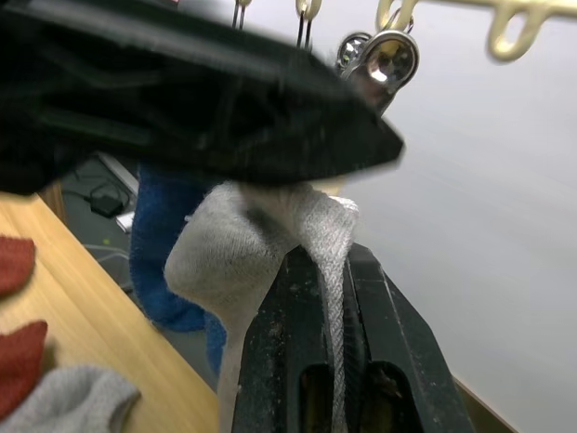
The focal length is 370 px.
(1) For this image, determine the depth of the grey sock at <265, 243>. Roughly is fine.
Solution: Approx. 10 centimeters.
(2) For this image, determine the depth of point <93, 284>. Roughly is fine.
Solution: Approx. 28 centimeters.
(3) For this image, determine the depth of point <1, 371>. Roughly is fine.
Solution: Approx. 21 centimeters.
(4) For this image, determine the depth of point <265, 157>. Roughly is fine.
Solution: Approx. 7 centimeters.
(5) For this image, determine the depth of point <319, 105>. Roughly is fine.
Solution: Approx. 7 centimeters.
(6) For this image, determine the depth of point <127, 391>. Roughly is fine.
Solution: Approx. 22 centimeters.
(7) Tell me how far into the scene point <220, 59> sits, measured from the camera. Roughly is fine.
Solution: Approx. 6 centimeters.
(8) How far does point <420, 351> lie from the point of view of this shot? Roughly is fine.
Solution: Approx. 6 centimeters.
